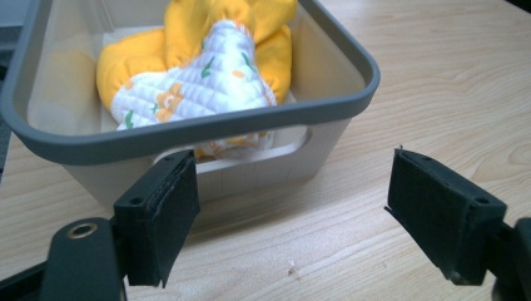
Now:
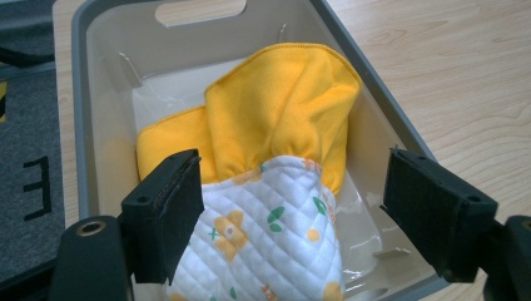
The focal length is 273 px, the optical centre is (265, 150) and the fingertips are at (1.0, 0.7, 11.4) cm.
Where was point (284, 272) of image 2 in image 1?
[209, 104]
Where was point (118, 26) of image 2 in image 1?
out of view
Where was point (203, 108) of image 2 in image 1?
[162, 29]
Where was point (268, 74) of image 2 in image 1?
out of view
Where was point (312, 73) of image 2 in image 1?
out of view
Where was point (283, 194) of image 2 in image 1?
[215, 49]
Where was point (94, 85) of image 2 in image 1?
out of view
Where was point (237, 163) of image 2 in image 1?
[184, 55]
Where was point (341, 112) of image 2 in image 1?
[275, 9]
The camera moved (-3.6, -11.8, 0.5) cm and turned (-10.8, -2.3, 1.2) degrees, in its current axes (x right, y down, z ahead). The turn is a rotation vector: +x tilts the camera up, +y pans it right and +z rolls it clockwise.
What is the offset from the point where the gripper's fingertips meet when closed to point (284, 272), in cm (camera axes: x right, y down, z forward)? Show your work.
In image 1: (209, 104)
Lens distortion: small
With the camera's turn undone = (209, 104) rotated by (10.8, 2.3, -1.2) degrees = (216, 50)
Parallax in y = 50 - 272 = -222 px
Pixels from centre = 50 - 150 = -100 px
Depth = (focal length * move down - pixels from centre * move ahead) / parallax = (273 * (-11.8) - (-100) * 0.5) / (-222) = (-3221.4 - (-50)) / (-222) = -3171.4 / (-222) = 14.3 cm
Right of the camera = (x - centre x) * depth / focal length = (284 - 265) * 14.3 / 273 = 1.0 cm
Down from the camera = (y - centre y) * depth / focal length = (272 - 150) * 14.3 / 273 = 6.4 cm
From the fingertips = (right, down, depth) - fingertips = (1.0, 6.4, 14.3) - (1.0, 0.7, 11.4) = (0.0, 5.7, 2.9) cm
Is that point where the fingertips would close? no
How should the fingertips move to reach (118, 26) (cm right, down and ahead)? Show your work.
In image 1: out of view, so can't triangulate
Depth ~ 22.8 cm
Right of the camera ~ -12.5 cm
Down from the camera ~ -10.5 cm
From the fingertips = (right, down, depth) - fingertips = (-12.5, -10.5, 22.8) - (1.0, 0.7, 11.4) = (-13.5, -11.2, 11.4) cm
Is that point where the fingertips would close? no
